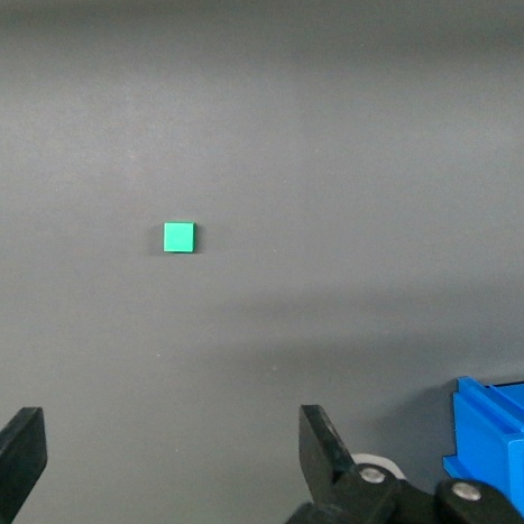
(1) What's the depth to the blue bin?
Solution: 18 in
(2) What's the length of the vector from the blue bin near x=506, y=451 to the green cube near x=178, y=236?
Solution: 17 in
(3) depth of the green cube
Solution: 21 in
